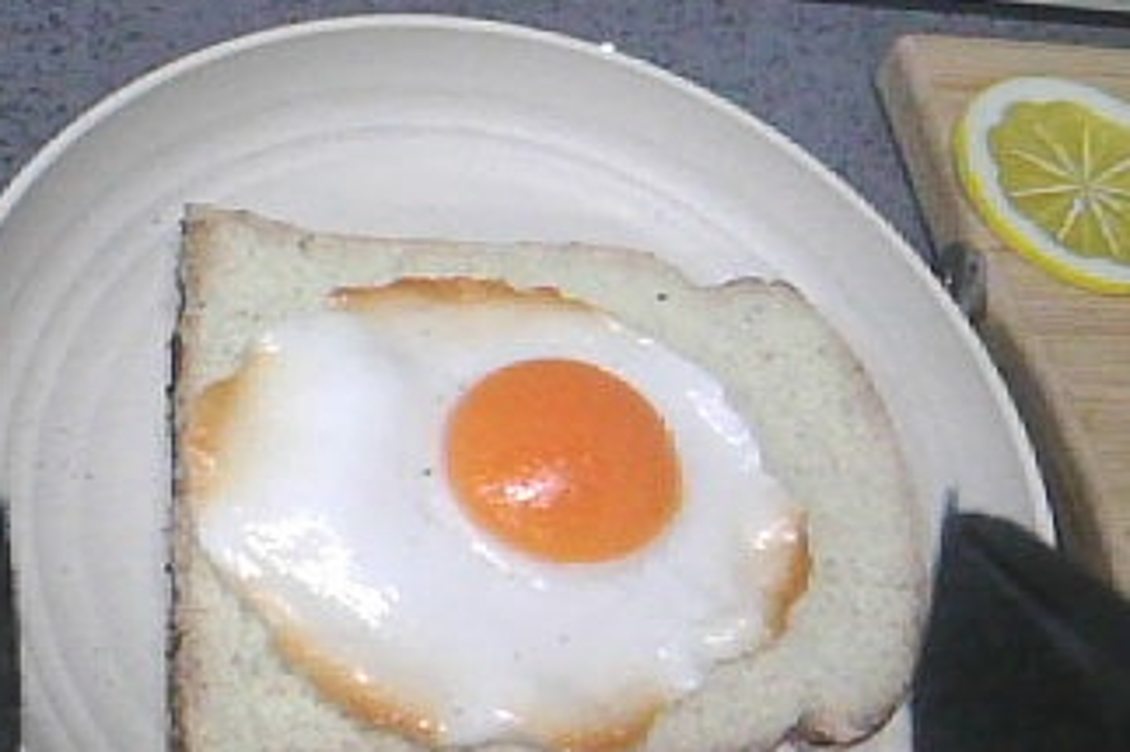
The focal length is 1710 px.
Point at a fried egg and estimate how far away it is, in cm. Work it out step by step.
Position in the image: (502, 519)
Opposite edges: (332, 299), (656, 720)
Span in pixels = √((656 − 332)² + (720 − 299)²) = 531 px
True span ≈ 9.0 cm
Depth = focal length × true span / span in pixels = 1710 × 9.0 / 531 = 29.0 cm
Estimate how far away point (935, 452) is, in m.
0.329
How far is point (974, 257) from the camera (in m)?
0.368
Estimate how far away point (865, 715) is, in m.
0.291
